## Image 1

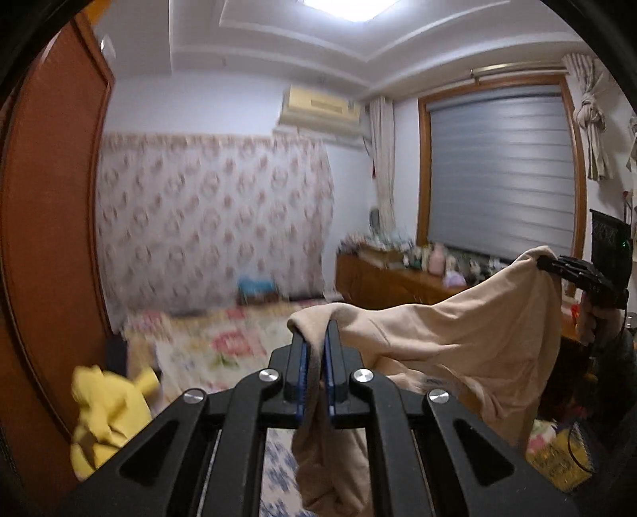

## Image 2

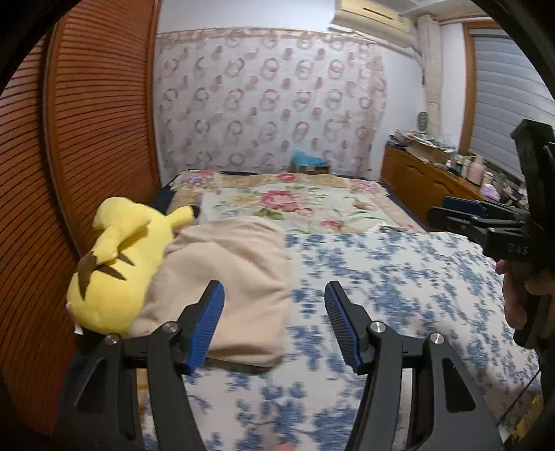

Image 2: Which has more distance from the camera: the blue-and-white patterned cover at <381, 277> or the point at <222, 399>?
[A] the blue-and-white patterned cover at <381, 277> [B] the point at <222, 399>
[A]

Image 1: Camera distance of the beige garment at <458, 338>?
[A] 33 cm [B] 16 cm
[B]

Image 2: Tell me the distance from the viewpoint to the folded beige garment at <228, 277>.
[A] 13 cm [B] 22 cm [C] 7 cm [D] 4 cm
[B]

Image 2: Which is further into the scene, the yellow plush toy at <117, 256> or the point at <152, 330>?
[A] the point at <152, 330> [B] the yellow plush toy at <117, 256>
[B]

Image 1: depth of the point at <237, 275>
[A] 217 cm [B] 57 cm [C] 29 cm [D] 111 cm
[A]

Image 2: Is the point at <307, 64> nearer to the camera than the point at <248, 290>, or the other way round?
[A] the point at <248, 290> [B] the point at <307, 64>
[A]

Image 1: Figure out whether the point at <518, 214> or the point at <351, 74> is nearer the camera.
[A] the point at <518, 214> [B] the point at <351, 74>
[A]

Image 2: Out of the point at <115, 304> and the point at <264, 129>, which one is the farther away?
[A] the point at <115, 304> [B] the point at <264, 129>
[B]

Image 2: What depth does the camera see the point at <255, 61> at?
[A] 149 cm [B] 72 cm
[A]

